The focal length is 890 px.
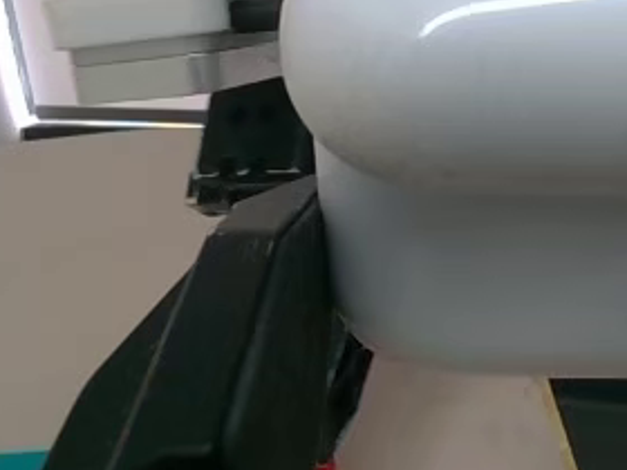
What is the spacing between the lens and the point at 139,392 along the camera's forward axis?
0.069 m

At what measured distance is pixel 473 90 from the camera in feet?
0.229

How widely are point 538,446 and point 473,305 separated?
0.255 meters

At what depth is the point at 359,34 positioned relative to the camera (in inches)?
2.88

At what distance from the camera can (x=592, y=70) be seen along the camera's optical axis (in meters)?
0.068

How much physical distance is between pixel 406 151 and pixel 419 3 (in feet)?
0.041

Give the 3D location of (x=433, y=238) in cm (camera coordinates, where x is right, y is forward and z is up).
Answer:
(1.2, 8.7, 0.0)

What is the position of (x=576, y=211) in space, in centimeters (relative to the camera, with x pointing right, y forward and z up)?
(2.5, 8.3, 0.2)

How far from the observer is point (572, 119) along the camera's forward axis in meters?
0.069

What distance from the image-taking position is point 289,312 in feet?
0.269

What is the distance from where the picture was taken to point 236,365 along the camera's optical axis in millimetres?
69

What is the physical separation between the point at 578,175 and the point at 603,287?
1.9 cm

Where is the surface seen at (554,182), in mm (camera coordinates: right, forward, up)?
(21, 74, 4)

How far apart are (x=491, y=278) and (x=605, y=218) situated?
0.52 inches

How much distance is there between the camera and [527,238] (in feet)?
0.280

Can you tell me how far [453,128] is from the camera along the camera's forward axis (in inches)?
2.81

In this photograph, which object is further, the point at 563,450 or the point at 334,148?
the point at 563,450

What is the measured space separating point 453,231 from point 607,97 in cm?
2.3

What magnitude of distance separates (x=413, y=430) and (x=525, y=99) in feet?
0.936
